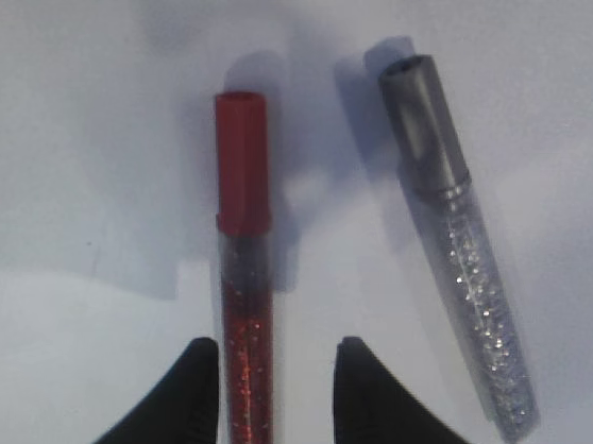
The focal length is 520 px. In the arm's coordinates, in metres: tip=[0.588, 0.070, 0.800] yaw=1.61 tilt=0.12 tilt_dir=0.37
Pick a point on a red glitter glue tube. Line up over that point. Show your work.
Red glitter glue tube: at (244, 299)
Where the gripper would land: (273, 314)
Offset right in the image ≈ -0.007 m
Offset up in the image ≈ 0.006 m
Image right, in the arm's axes = (cos(yaw), sin(yaw)) = (cos(1.61), sin(1.61)) = (-0.039, 0.999)
Image up, in the arm's axes = (-sin(yaw), cos(yaw)) = (-0.999, -0.039)
Move = offset right × image right + offset up × image up = -0.007 × (-0.039, 0.999) + 0.006 × (-0.999, -0.039) = (-0.006, -0.007) m
Goal = tip + move = (0.588, 0.070) + (-0.006, -0.007) = (0.582, 0.063) m
Distance to move = √((-0.006)² + (-0.007)²) = 0.009 m
Lined up before the move (within 0.02 m)? 0.009 < 0.02, so yes
